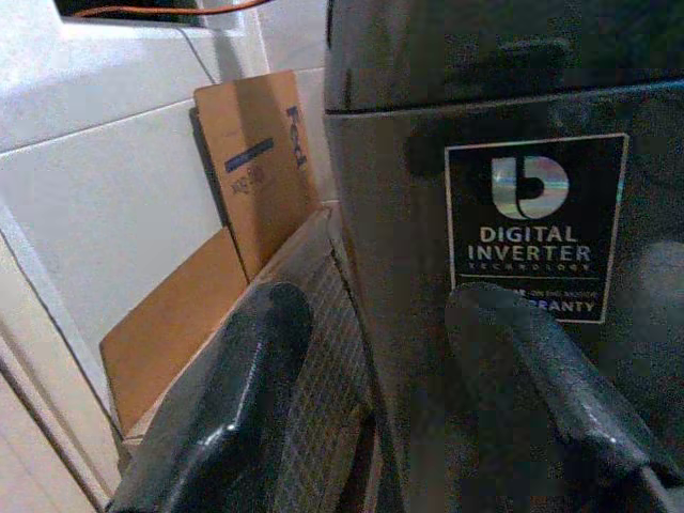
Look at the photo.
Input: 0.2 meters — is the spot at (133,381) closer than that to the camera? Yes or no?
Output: no
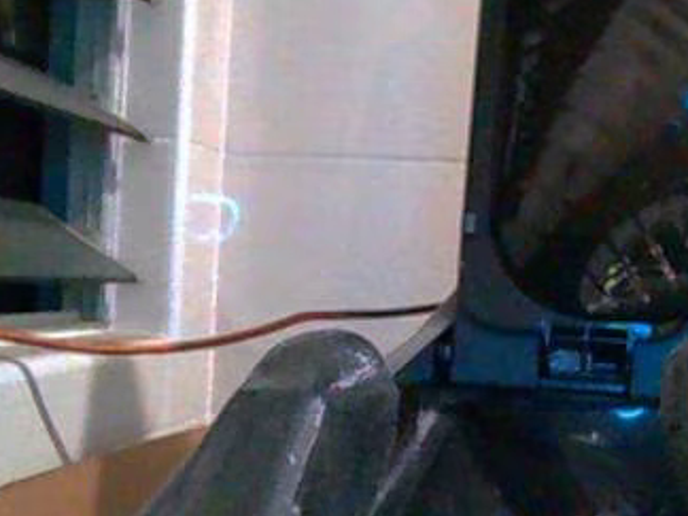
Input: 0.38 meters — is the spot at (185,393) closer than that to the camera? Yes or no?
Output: no
